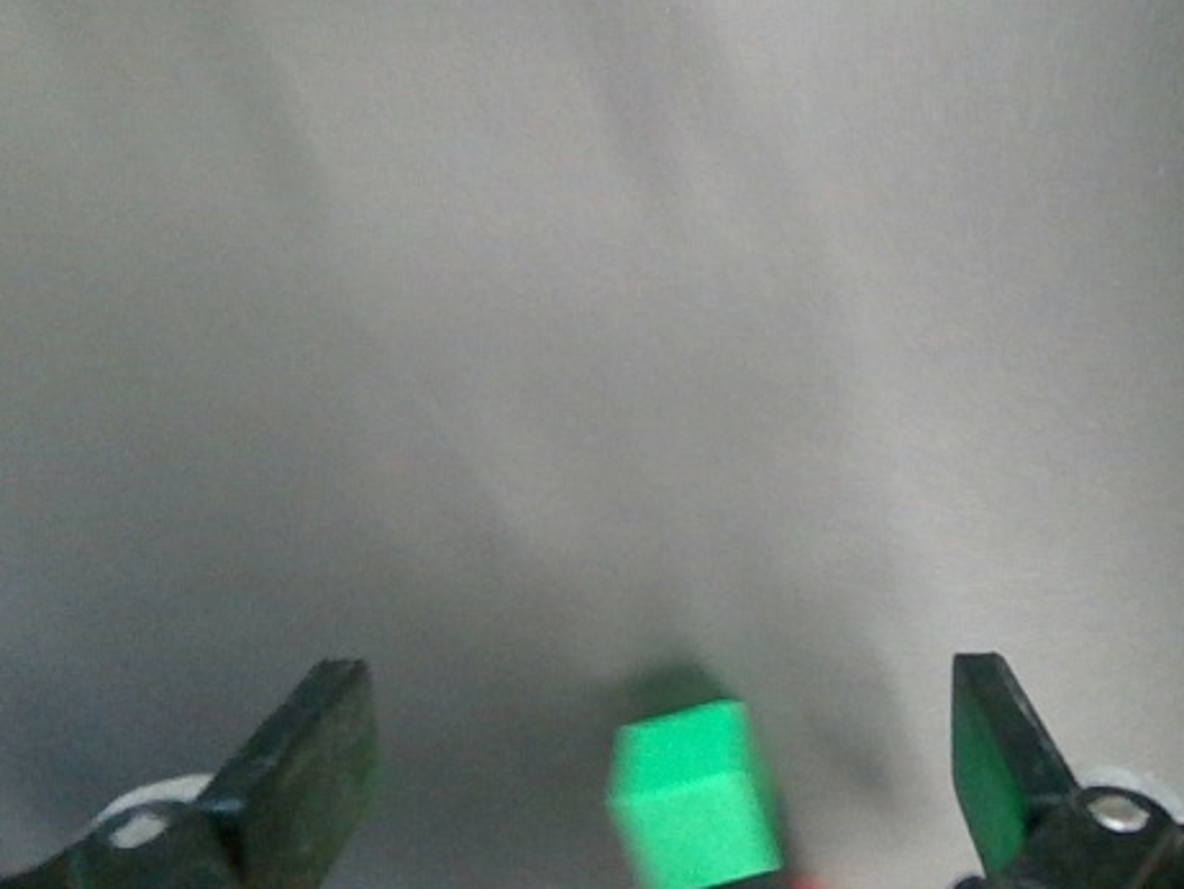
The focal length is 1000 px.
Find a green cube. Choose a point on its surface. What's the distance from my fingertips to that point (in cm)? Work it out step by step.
Where the fingertips would meet: pixel (665, 722), depth ~ 16.4 cm
Green cube: pixel (688, 798), depth ~ 27.1 cm
Forward = object depth - fingertip depth = 27.1 - 16.4 = 10.7 cm
Right of the fingertips ~ -0.1 cm
Down from the fingertips ~ 6.2 cm
Straight-line distance = sqrt(forward**2 + right**2 + down**2) = sqrt(10.7**2 + (-0.1)**2 + 6.2**2) = 12.4 cm
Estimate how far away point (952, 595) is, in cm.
30.1
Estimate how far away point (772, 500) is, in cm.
29.3
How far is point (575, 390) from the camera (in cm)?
28.5
